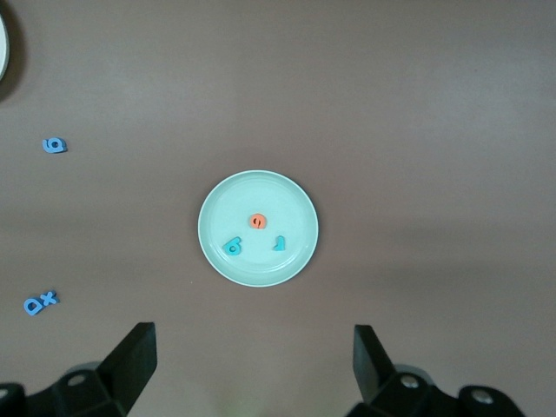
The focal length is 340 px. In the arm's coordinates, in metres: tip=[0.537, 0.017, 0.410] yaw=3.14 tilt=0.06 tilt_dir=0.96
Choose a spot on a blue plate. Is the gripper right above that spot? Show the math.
Blue plate: at (255, 254)
Spot straight below the gripper: (279, 205)
Error right in the image ≈ -0.042 m
Error up in the image ≈ -0.085 m
Image right, in the arm's axes = (cos(yaw), sin(yaw)) = (cos(3.14), sin(3.14)) = (-1.000, 0.002)
Image up, in the arm's axes = (-sin(yaw), cos(yaw)) = (-0.002, -1.000)
Move = error right × image right + error up × image up = -0.042 × (-1.000, 0.002) + (-0.085) × (-0.002, -1.000) = (0.042, 0.085) m
Goal = tip + move = (0.537, 0.017) + (0.042, 0.085) = (0.579, 0.102) m
Length of the move = √(0.042² + 0.085²) = 0.095 m
Lined up (within 0.02 m)? 0.095 ≥ 0.02, so no
